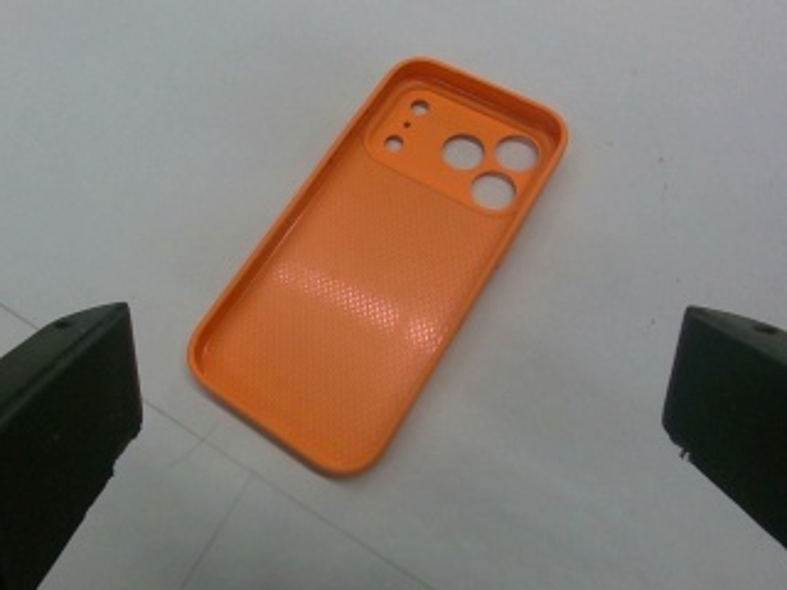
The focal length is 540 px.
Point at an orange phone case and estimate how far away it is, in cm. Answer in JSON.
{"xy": [384, 254], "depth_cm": 19.8}
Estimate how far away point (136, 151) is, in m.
0.227
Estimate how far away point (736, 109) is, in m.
0.210
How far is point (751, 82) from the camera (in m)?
0.214
